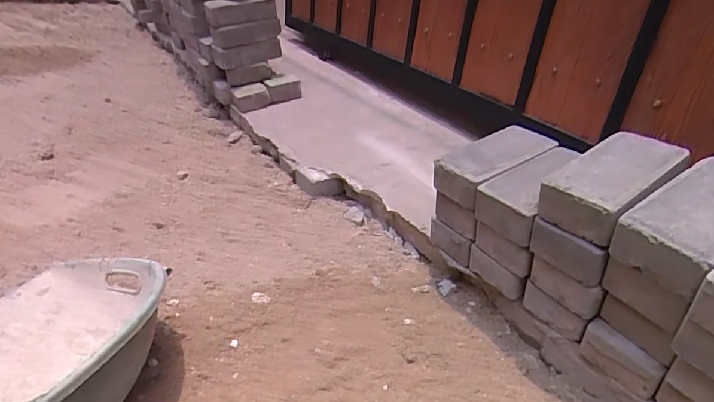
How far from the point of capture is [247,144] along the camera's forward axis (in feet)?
4.416

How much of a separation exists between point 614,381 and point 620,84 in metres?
0.538

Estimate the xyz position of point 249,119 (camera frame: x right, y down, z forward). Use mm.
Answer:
(-340, -257, 1473)

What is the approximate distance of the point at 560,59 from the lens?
0.938 m

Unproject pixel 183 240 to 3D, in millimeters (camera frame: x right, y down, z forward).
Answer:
(-358, 81, 967)

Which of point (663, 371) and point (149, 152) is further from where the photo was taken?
point (149, 152)

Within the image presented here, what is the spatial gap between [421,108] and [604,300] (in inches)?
35.41

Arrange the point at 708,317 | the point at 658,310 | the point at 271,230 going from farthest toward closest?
the point at 271,230
the point at 658,310
the point at 708,317

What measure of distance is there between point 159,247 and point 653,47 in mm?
993

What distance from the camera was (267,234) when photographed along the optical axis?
1018 mm

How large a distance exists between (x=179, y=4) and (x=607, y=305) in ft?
5.190

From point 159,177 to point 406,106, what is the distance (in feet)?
2.364

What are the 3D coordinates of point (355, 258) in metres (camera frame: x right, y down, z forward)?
(-0.003, 0.117, 0.960)

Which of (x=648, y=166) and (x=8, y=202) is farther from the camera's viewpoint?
(x=8, y=202)

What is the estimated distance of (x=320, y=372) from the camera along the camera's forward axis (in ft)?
2.374

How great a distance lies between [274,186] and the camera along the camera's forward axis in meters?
1.182

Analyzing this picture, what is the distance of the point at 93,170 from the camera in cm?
116.4

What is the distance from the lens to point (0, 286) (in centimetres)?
82.0

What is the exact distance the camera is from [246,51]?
1398mm

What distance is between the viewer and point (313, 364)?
735 mm

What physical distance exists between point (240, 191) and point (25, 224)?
45.0 cm

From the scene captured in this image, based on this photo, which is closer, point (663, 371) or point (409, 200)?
point (663, 371)

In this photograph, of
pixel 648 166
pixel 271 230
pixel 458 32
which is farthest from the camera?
pixel 458 32
